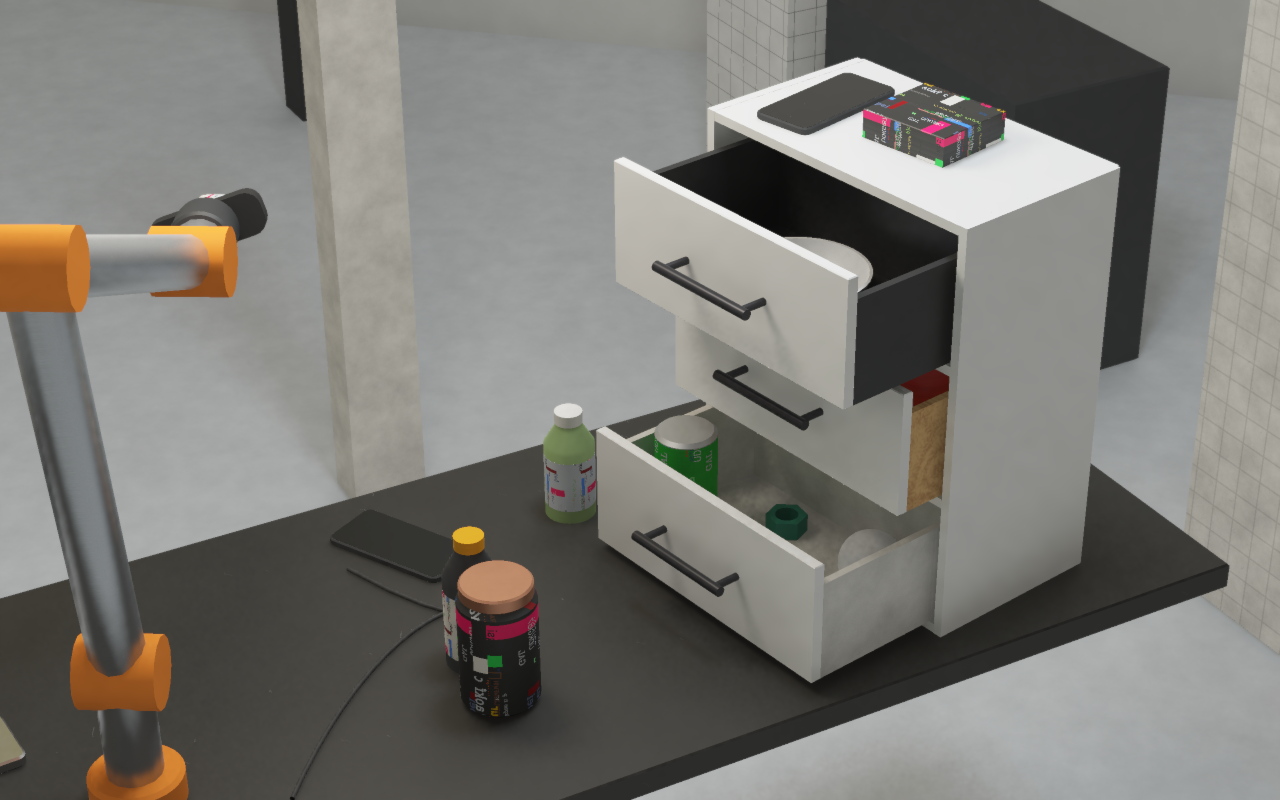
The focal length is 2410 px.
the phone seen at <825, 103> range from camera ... 2.4m.
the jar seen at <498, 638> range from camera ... 2.2m.
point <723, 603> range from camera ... 2.4m.
